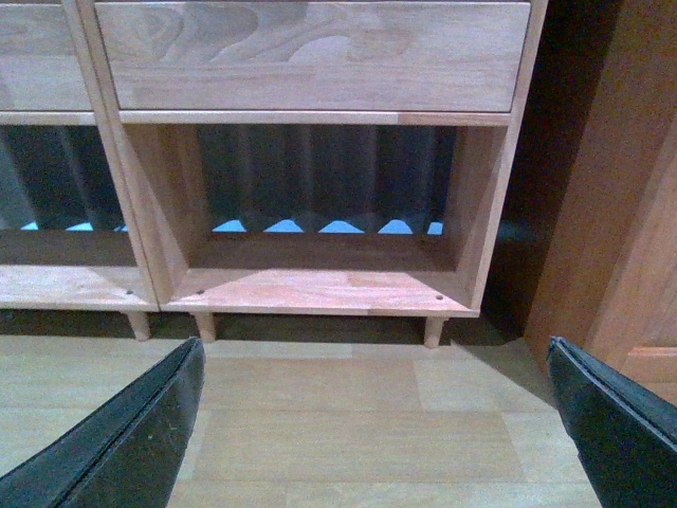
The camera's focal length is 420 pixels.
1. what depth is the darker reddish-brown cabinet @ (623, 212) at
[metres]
0.580 m.
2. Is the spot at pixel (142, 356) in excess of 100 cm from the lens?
No.
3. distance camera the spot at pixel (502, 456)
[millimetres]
657 mm.
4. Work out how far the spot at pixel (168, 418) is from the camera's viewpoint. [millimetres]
83 mm.
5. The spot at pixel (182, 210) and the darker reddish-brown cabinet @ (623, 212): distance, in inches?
29.6 in.
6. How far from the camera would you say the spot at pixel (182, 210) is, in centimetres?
83.7 cm.
